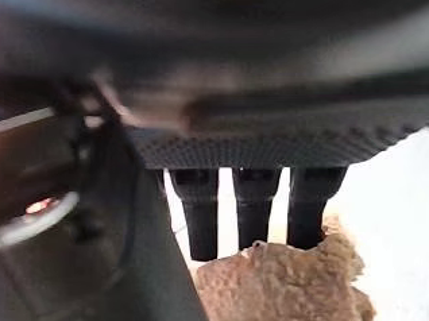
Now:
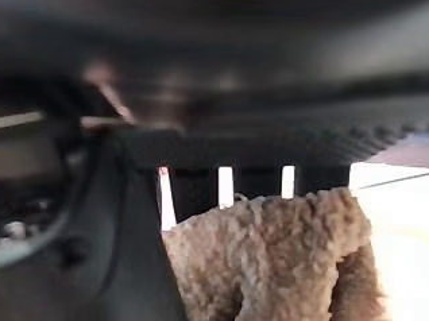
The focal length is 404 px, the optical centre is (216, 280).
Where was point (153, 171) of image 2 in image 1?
on the gripper
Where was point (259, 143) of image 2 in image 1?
on the gripper
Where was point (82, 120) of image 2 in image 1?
on the gripper
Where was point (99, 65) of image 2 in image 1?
on the gripper
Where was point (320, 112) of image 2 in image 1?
on the gripper
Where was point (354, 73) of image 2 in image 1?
on the gripper
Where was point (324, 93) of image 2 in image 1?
on the gripper
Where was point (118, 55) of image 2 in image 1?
on the gripper
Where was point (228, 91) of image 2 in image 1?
on the gripper
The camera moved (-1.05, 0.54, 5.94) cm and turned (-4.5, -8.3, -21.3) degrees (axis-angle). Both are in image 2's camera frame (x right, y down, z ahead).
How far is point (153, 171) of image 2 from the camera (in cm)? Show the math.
In image 1: it moves with the camera, so can't triangulate
Depth ≈ 8.2 cm
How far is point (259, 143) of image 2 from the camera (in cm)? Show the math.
In image 1: it moves with the camera, so can't triangulate
Depth ≈ 6.8 cm
